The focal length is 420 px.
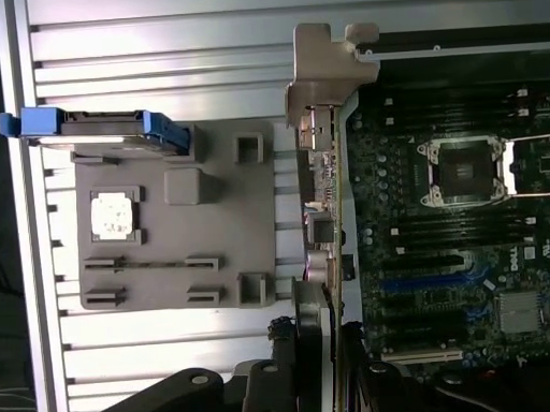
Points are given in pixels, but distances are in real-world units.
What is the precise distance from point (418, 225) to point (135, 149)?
29.5 centimetres

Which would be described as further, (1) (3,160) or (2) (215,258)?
(1) (3,160)

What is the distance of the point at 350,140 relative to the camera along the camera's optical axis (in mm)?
452

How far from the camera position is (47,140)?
1.077 feet

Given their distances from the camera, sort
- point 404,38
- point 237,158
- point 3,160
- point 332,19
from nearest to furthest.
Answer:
1. point 404,38
2. point 237,158
3. point 332,19
4. point 3,160

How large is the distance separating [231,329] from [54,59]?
36.2 centimetres

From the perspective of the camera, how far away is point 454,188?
1.475 ft

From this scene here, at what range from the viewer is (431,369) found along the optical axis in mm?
460

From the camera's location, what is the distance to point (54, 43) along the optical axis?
47.8cm

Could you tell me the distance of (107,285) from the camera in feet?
1.562

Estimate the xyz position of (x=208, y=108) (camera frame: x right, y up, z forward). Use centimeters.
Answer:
(-7.3, 10.8, 47.5)

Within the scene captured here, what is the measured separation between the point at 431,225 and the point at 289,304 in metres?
0.179

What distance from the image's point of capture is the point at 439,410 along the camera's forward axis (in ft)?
0.320

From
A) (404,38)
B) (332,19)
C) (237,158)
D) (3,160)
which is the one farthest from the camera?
(3,160)

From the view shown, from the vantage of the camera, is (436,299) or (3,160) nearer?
(436,299)

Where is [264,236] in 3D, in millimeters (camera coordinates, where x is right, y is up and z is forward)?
(-11, -34, 472)

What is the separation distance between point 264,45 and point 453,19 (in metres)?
0.213

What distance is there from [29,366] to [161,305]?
1.159m

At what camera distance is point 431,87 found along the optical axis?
1.461 ft

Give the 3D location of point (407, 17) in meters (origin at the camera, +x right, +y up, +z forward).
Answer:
(0.148, 0.210, 0.466)

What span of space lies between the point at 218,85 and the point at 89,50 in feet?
0.486

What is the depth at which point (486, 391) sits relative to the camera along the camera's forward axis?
93mm

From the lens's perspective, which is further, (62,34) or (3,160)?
(3,160)
